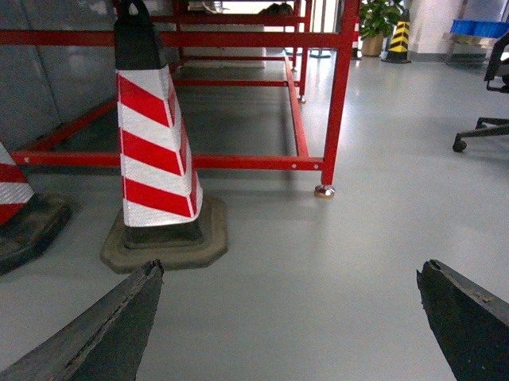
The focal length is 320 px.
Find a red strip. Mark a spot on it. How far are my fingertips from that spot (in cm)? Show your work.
Where the fingertips would meet: pixel (287, 269), depth ≈ 10.1 cm
Red strip: pixel (138, 99), depth ≈ 76.0 cm
Ahead = object depth − fingertip depth = 76.0 − 10.1 = 65.9 cm
Right of the fingertips ≈ -29.8 cm
Down from the fingertips ≈ -25.9 cm
Distance = √(ahead² + right² + down²) = √(65.9² + (-29.8)² + (-25.9)²) = 76.8 cm
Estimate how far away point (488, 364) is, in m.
0.07
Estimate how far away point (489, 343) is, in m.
0.07
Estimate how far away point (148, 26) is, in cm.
71.2
